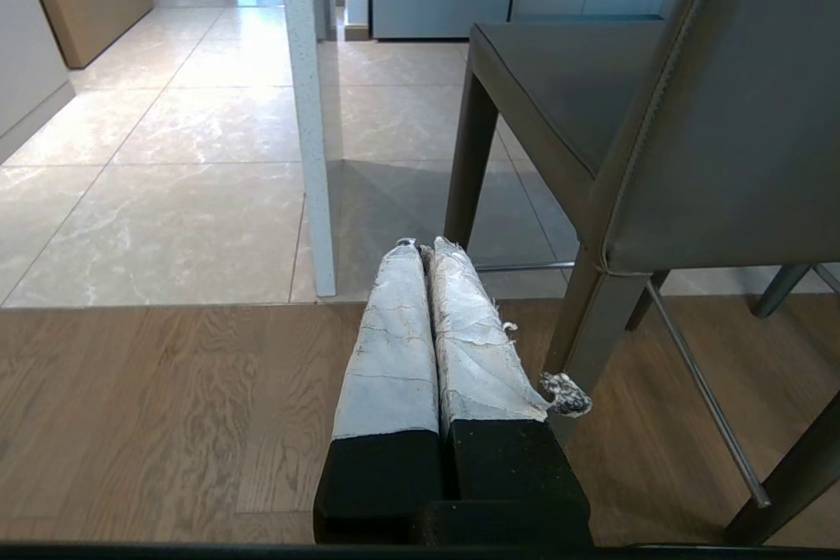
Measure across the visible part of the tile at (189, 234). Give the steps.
Physical size ≈ 57.5 cm
Opposite edges: (54, 236), (296, 233)
Apparent size = √((296 − 54)² + (236 − 233)²) = 242 px
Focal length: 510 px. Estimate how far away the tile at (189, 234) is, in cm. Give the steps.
Distance = focal length × physical size / apparent size = 510 × 57.5 / 242 = 121.2 cm
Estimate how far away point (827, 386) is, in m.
0.913
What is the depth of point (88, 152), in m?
1.509
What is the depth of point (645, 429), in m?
0.850
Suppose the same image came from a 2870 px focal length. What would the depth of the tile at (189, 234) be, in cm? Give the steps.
Distance = focal length × physical size / apparent size = 2870 × 57.5 / 242 = 681.9 cm
